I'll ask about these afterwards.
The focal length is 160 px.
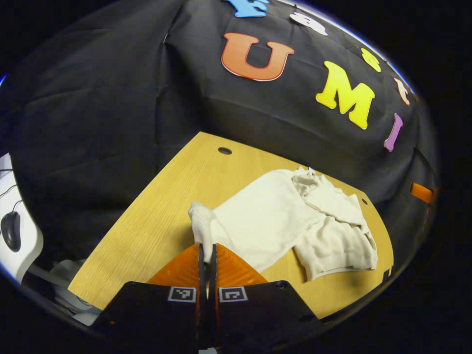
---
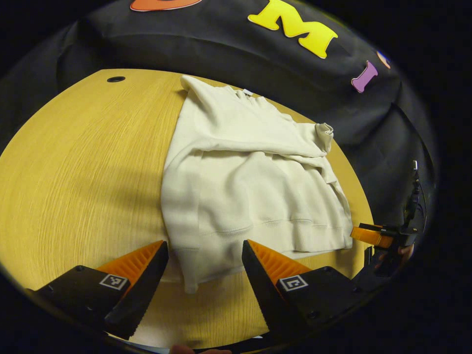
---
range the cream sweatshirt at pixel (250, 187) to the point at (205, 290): 15 cm
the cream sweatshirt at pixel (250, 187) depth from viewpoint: 20 cm
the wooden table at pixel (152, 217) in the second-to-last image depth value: 23 cm
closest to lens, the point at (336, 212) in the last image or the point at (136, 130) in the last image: the point at (136, 130) in the last image
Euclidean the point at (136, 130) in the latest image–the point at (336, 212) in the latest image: 36 cm
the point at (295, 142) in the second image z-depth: 32 cm
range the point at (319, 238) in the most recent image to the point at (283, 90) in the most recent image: 58 cm
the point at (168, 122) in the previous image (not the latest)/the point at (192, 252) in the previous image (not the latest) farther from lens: the point at (168, 122) in the previous image (not the latest)
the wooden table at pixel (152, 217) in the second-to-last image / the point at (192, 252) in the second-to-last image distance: 16 cm
